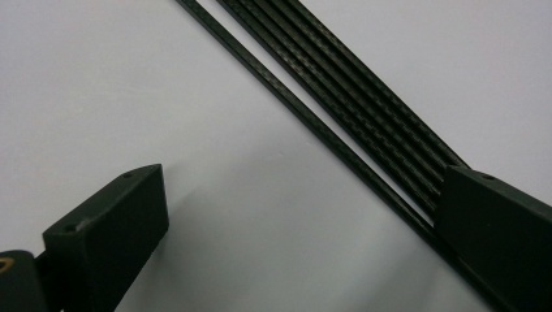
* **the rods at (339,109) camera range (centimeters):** 11.8
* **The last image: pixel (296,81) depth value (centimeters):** 12.4
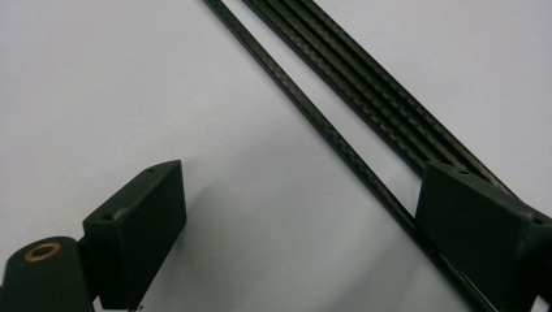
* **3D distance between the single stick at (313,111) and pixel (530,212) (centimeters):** 7.6
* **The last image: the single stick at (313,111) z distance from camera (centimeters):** 11.8
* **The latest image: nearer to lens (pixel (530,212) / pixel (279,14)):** pixel (530,212)
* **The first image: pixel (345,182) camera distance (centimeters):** 11.1
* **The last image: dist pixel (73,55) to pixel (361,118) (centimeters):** 13.3
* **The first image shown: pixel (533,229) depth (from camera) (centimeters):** 6.2
